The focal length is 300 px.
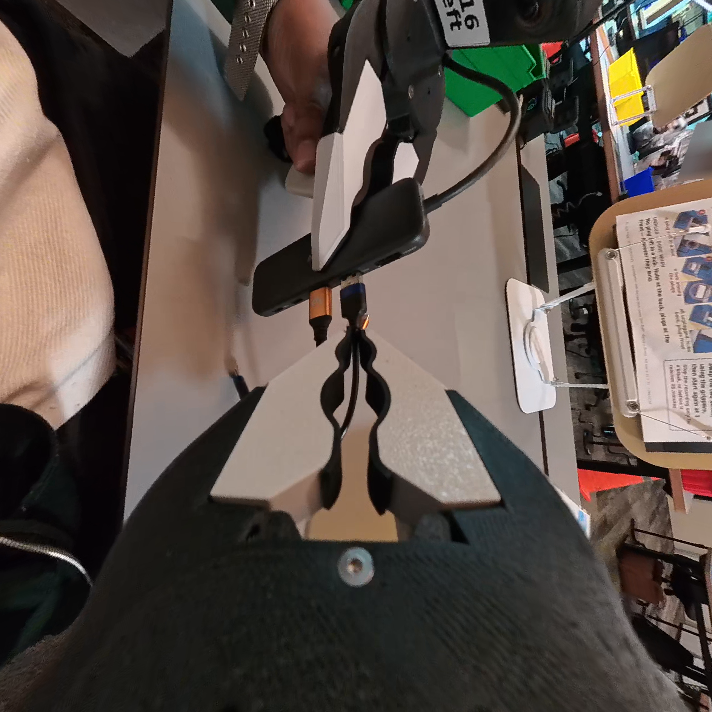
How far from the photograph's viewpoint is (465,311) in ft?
1.357

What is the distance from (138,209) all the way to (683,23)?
696.3cm

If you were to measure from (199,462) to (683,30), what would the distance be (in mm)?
6742

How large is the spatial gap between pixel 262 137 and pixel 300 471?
0.272 m

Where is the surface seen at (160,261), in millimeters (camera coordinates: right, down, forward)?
(-120, -59, 187)

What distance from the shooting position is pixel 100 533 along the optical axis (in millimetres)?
200

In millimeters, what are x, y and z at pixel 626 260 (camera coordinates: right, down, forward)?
(336, -120, 377)

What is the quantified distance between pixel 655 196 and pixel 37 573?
2.182 feet

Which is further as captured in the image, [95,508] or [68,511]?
[95,508]

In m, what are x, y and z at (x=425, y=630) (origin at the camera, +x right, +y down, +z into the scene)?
(0.010, 0.039, 0.043)

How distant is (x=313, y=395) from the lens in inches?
3.62

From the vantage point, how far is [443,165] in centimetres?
41.8

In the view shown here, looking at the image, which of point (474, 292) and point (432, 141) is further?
point (474, 292)

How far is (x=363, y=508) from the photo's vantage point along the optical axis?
0.265 metres

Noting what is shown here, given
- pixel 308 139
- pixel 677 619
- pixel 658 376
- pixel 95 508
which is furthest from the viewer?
pixel 677 619

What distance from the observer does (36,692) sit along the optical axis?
0.134 ft

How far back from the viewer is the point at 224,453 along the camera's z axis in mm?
74

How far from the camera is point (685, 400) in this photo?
1.147 ft

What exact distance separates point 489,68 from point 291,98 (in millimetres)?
364

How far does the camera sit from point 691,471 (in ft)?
4.113

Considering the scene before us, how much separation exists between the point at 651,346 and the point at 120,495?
0.524 metres

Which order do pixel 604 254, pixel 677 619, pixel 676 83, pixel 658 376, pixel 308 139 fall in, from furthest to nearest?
pixel 677 619 → pixel 676 83 → pixel 604 254 → pixel 658 376 → pixel 308 139

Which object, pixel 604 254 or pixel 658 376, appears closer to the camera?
pixel 658 376
